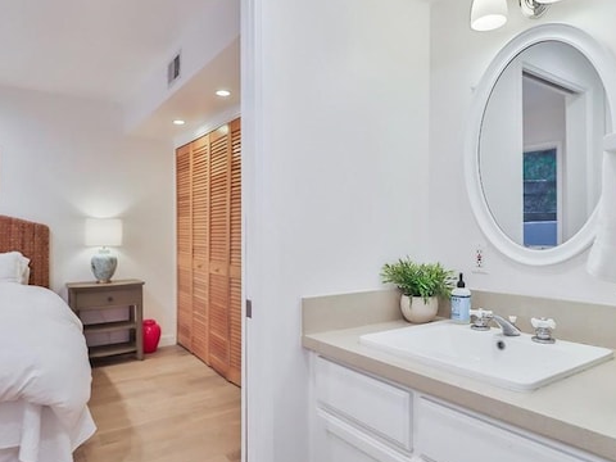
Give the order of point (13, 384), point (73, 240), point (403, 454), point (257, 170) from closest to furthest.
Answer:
point (403, 454), point (257, 170), point (13, 384), point (73, 240)

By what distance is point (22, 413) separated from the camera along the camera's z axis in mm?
1964

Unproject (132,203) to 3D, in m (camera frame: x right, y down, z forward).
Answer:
(-1.82, -0.28, 4.29)

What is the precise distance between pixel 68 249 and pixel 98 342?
0.95 meters

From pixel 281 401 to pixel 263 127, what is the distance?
977 mm

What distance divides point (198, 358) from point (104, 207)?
5.83 ft

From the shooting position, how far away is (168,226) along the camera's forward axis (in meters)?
4.50

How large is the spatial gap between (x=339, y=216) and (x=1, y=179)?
3517 millimetres

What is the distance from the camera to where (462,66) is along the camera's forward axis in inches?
73.4

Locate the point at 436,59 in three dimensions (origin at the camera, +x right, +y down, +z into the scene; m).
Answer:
(0.60, -0.80, 1.96)

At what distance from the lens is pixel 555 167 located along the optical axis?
158 centimetres

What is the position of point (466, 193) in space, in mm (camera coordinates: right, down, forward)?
(697, -165, 1826)

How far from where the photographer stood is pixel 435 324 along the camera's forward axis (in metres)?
1.66

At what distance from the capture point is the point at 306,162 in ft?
5.13

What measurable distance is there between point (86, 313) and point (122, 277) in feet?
1.54

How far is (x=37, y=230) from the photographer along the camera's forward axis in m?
3.77

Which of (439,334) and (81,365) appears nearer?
(439,334)

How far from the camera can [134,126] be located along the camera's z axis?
3.92 metres

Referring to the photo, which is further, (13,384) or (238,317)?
(238,317)

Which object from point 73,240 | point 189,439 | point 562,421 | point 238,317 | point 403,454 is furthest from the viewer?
point 73,240

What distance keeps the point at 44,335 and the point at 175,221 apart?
252 cm

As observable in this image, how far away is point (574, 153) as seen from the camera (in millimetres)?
1530

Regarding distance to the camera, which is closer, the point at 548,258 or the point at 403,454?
the point at 403,454
